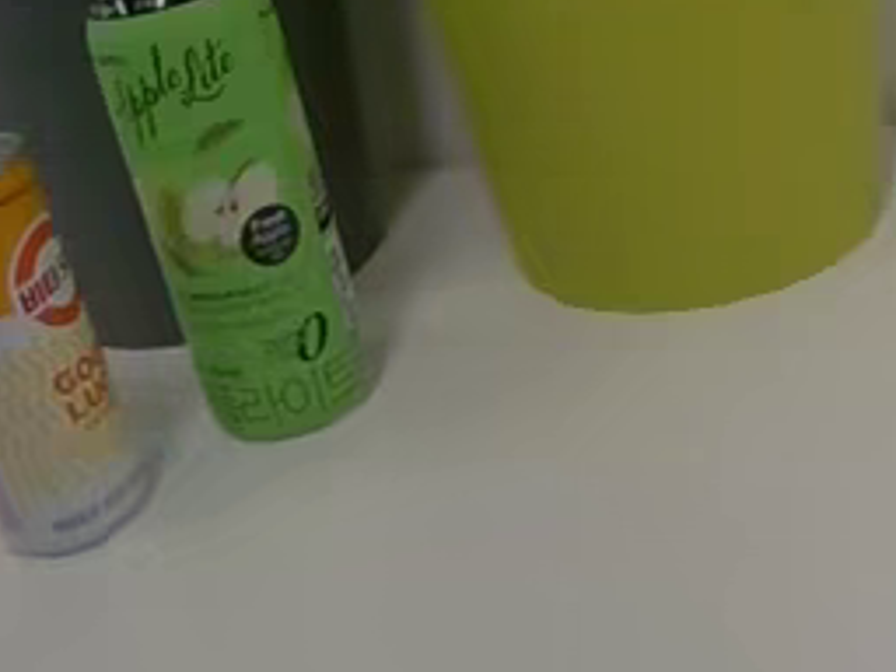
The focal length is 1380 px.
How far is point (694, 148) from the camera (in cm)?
49.4
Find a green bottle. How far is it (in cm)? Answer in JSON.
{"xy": [194, 71], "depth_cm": 44.2}
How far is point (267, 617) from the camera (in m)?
0.404
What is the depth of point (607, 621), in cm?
37.3
